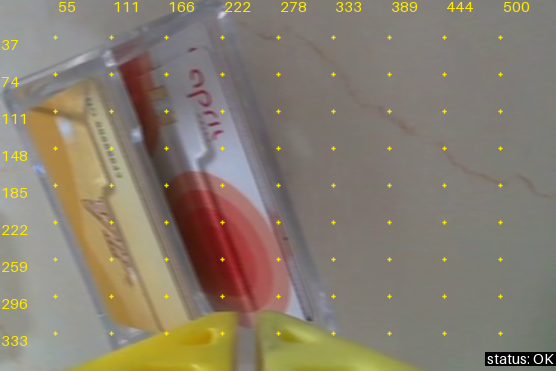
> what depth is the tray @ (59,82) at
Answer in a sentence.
Seen from the camera, the tray @ (59,82) lies at a depth of 14.5 centimeters.
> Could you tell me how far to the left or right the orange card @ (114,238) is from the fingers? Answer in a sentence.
The lateral move that lines the hand up with the orange card @ (114,238) is 4.4 centimeters left.
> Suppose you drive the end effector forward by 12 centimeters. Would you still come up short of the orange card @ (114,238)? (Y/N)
N.
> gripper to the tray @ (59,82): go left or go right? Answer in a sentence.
The tray @ (59,82) lies to the gripper's left.
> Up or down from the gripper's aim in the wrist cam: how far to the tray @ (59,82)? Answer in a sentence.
In the tool frame, the up-or-down offset from the tool line to the tray @ (59,82) is 2.8 centimeters up.
